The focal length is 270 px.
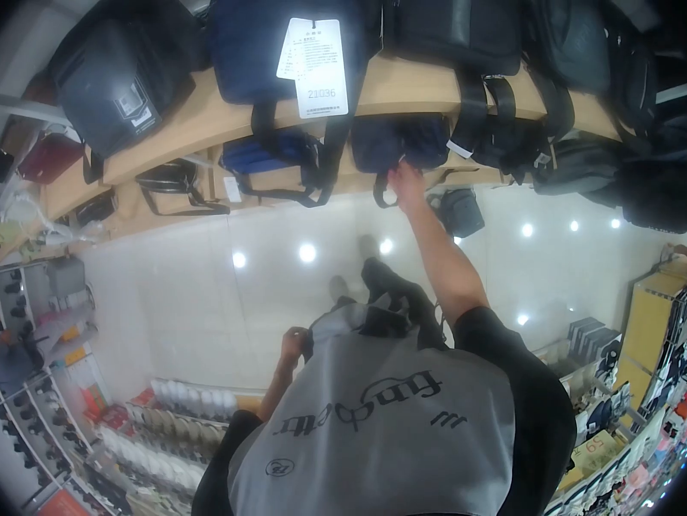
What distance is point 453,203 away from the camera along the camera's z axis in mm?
1322

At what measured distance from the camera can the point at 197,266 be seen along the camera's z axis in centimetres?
155.3

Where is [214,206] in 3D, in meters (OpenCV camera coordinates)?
(-0.493, -0.198, 0.913)

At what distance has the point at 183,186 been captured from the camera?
0.689 metres

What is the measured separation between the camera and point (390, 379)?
27.7 cm

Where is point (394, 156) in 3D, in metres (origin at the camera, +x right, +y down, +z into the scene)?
(0.134, -0.265, 0.646)

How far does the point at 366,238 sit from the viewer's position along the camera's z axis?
1482mm

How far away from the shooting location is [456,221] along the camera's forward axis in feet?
4.373

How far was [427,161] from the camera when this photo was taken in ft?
2.091

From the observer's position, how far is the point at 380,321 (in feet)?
1.434

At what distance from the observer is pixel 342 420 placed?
23.5 centimetres

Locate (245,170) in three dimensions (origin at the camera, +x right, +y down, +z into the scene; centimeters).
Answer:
(-28.3, -25.5, 69.9)

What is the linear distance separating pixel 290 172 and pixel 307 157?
0.198 metres
